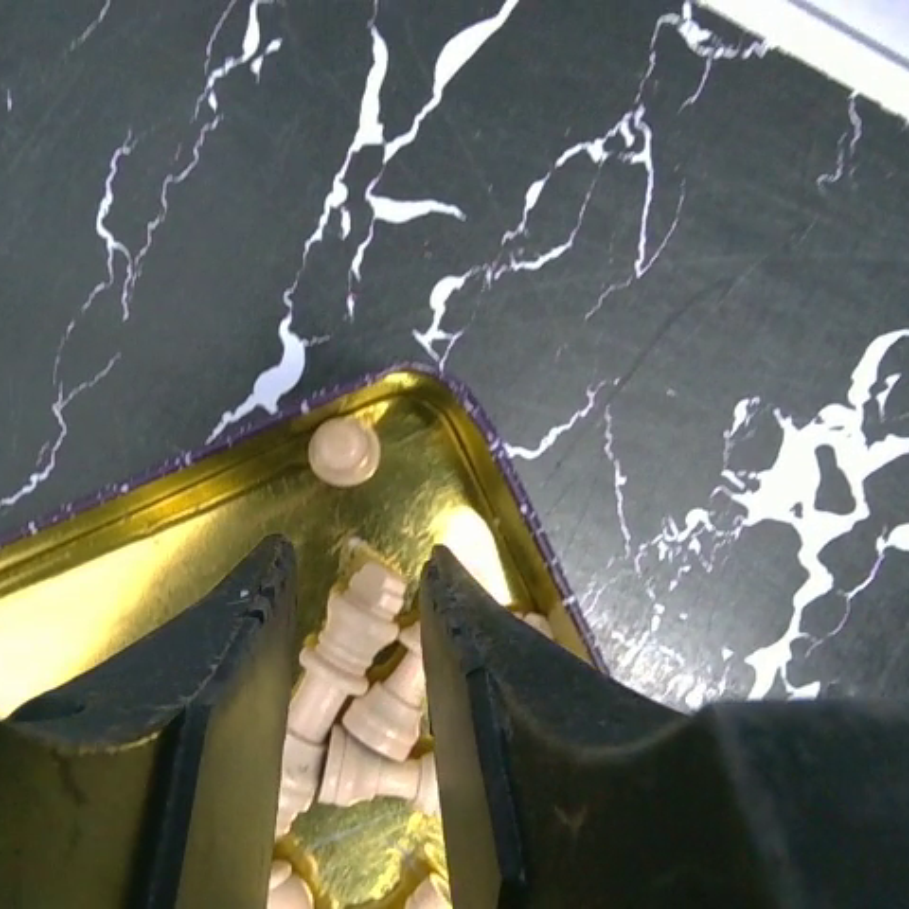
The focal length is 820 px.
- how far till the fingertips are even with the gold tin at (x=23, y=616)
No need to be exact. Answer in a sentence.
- The along-axis distance from the fingertips to the gold tin works out to 12mm.
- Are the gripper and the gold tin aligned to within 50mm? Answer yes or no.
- no
